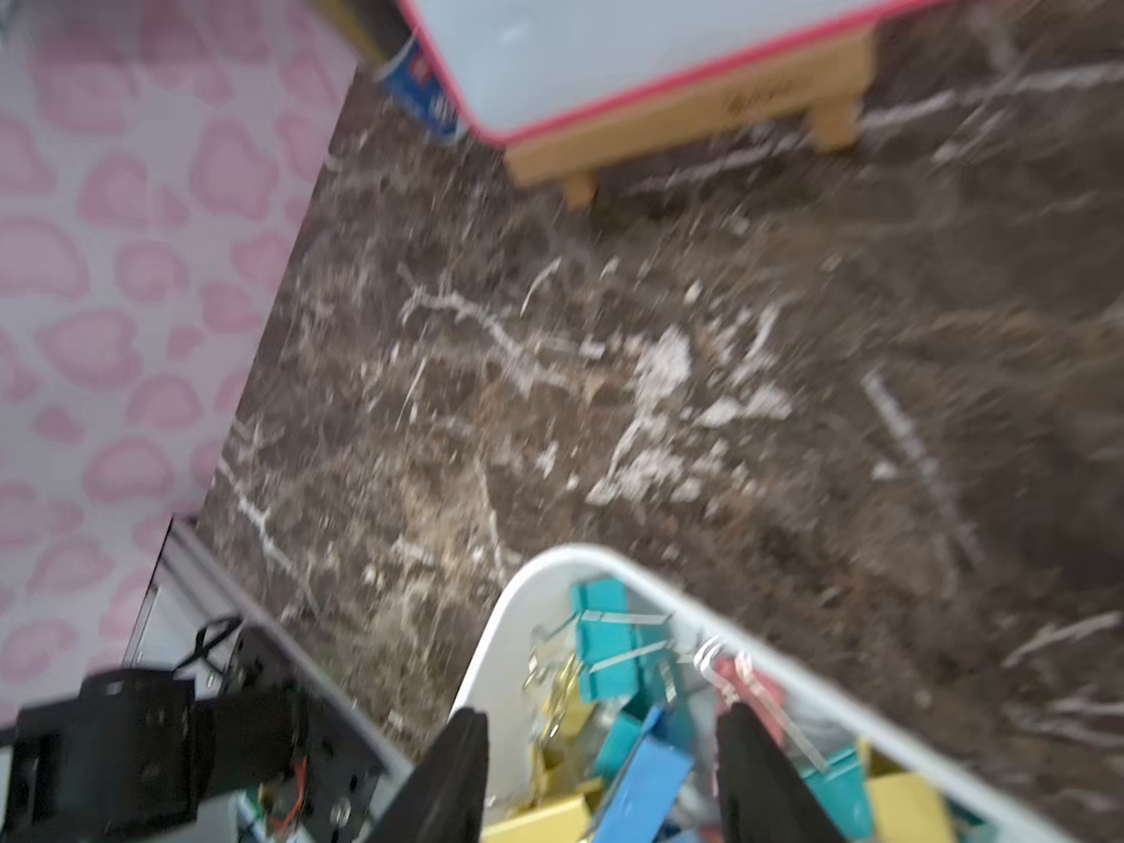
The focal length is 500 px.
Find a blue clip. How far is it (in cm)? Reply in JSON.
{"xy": [636, 807], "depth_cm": 19.4}
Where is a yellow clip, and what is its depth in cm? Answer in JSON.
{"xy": [532, 841], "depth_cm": 20.9}
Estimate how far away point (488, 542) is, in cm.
32.6
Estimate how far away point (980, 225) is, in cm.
21.8
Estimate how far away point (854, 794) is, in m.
0.185
